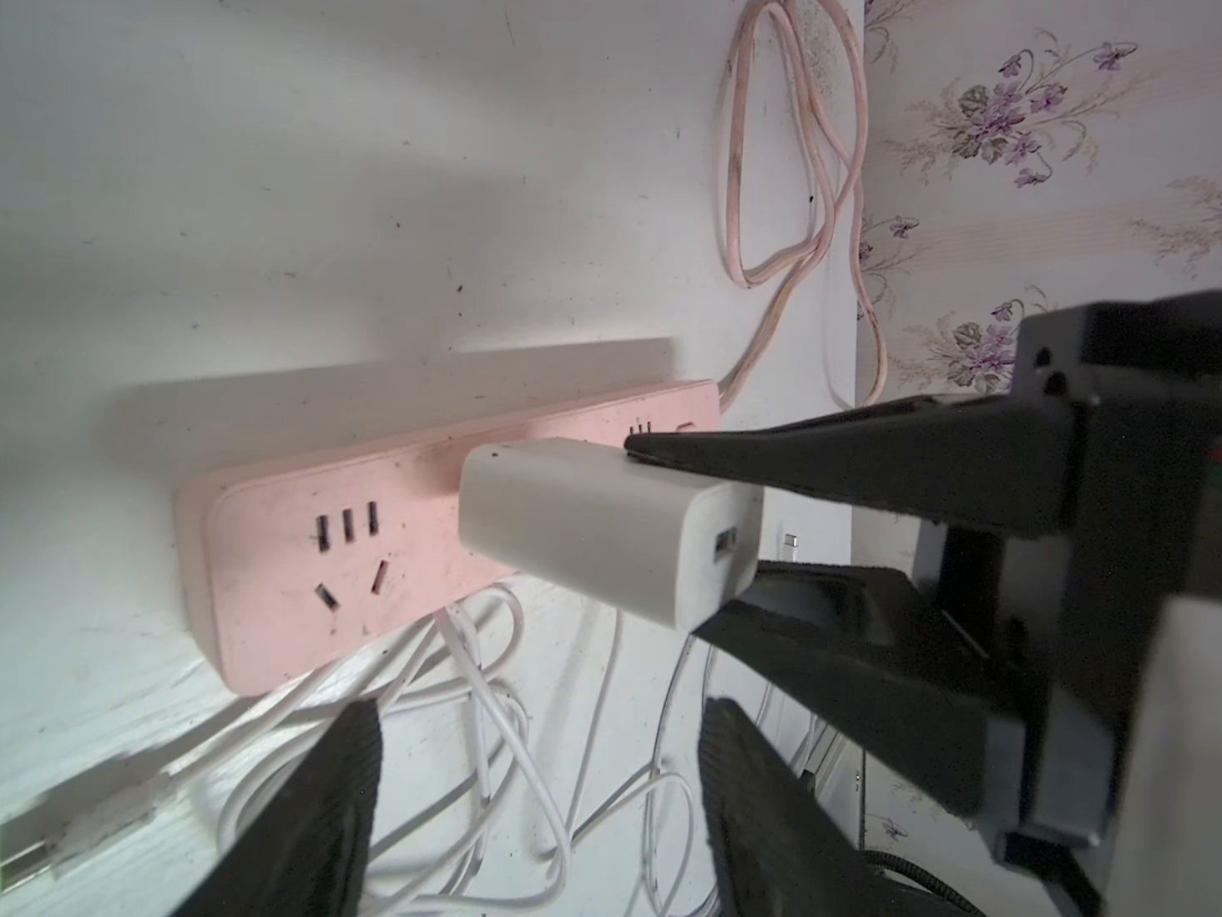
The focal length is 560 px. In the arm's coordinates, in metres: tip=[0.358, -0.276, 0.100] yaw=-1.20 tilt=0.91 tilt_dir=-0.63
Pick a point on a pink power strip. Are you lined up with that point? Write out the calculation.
Pink power strip: at (316, 543)
Going straight down, the gripper lands at: (356, 625)
Error right in the image ≈ -0.010 m
Error up in the image ≈ 0.021 m
Image right, in the arm's axes = (cos(yaw), sin(yaw)) = (cos(-1.20), sin(-1.20)) = (0.362, -0.932)
Image up, in the arm's axes = (-sin(yaw), cos(yaw)) = (0.932, 0.362)
Move = error right · image right + error up · image up = -0.010 · (0.362, -0.932) + 0.021 · (0.932, 0.362) = (0.016, 0.017) m
Goal = tip + move = (0.358, -0.276) + (0.016, 0.017) = (0.374, -0.259) m
Distance to move = √(0.016² + 0.017²) = 0.023 m
Lined up (within 0.02 m)? 0.023 ≥ 0.02, so no
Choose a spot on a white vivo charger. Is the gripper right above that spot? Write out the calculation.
White vivo charger: at (639, 535)
Going straight down, the gripper lands at: (356, 625)
Error right in the image ≈ 0.022 m
Error up in the image ≈ 0.028 m
Image right, in the arm's axes = (cos(yaw), sin(yaw)) = (cos(-1.20), sin(-1.20)) = (0.362, -0.932)
Image up, in the arm's axes = (-sin(yaw), cos(yaw)) = (0.932, 0.362)
Move = error right · image right + error up · image up = 0.022 · (0.362, -0.932) + 0.028 · (0.932, 0.362) = (0.034, -0.010) m
Goal = tip + move = (0.358, -0.276) + (0.034, -0.010) = (0.392, -0.286) m
Distance to move = √(0.034² + (-0.010)²) = 0.035 m
Lined up (within 0.02 m)? 0.035 ≥ 0.02, so no
